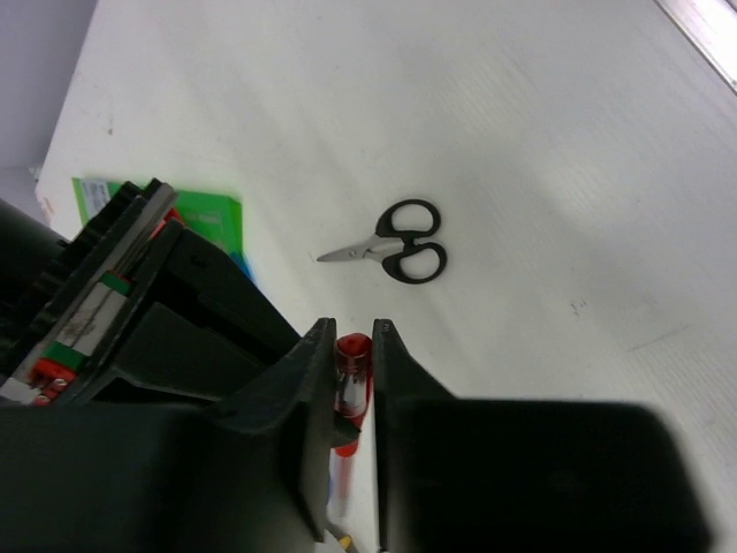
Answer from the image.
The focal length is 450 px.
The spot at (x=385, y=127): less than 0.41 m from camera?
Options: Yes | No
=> Yes
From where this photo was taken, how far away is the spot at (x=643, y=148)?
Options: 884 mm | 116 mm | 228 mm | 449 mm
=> 228 mm
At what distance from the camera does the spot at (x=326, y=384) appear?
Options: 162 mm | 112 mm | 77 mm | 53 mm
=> 112 mm
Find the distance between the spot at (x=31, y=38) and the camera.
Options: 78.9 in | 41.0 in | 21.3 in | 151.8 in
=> 21.3 in
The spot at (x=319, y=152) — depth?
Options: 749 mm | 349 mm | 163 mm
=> 349 mm
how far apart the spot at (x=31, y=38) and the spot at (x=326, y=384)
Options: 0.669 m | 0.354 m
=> 0.669 m
